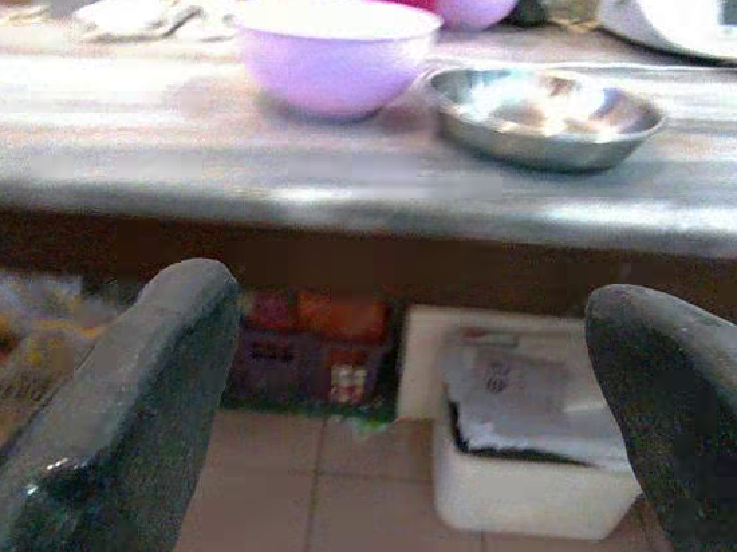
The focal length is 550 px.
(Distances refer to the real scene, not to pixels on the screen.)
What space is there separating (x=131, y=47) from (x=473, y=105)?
31.8 cm

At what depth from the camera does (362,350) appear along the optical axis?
95.8 cm

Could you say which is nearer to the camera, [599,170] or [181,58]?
[599,170]

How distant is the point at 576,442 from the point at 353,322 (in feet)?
1.31

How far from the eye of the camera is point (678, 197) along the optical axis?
30.3 centimetres

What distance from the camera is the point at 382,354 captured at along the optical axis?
0.96m

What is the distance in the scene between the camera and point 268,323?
94.5cm

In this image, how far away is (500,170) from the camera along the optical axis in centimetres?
31.2

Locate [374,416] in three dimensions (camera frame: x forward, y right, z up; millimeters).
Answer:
(1038, 12, -264)

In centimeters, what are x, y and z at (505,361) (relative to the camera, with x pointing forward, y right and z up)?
(83.3, 21.0, -13.0)

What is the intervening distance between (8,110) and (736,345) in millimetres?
404

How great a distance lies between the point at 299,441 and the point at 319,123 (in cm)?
76.2

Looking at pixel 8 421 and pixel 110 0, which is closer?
pixel 110 0

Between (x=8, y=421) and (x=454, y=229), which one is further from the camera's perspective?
(x=8, y=421)

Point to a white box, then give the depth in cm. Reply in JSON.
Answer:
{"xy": [520, 444], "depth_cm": 73.9}

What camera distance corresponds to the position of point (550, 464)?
76.1 centimetres

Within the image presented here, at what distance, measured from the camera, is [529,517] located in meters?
0.86

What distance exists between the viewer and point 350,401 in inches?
40.75
